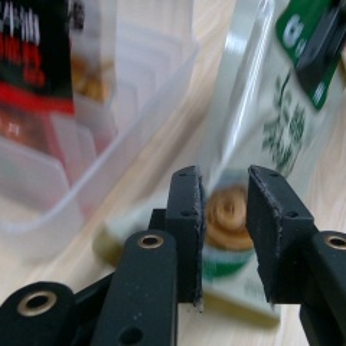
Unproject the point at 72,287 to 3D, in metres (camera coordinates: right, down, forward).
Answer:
(-0.057, 0.066, 0.184)

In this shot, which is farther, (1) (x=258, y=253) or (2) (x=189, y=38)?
(2) (x=189, y=38)

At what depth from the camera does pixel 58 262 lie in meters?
0.19

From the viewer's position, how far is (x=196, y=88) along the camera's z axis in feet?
1.07

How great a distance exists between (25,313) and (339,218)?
0.23m

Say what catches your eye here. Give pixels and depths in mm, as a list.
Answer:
- bin [36, 179]: 177 mm

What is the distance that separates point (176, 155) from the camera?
0.26 m

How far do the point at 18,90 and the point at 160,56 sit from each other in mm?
174

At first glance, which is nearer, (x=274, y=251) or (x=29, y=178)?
(x=274, y=251)

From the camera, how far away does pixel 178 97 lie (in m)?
0.29

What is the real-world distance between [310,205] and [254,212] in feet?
0.52

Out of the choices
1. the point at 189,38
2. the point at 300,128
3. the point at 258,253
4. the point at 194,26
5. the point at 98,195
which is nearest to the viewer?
the point at 258,253

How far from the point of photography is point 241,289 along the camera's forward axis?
0.532ft

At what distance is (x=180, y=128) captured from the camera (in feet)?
0.92

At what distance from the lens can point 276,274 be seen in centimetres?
7.7

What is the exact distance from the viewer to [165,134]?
10.84 inches

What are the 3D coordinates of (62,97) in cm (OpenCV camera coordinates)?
(-5.2, -3.6, 15.1)

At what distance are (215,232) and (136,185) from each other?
10.5 cm
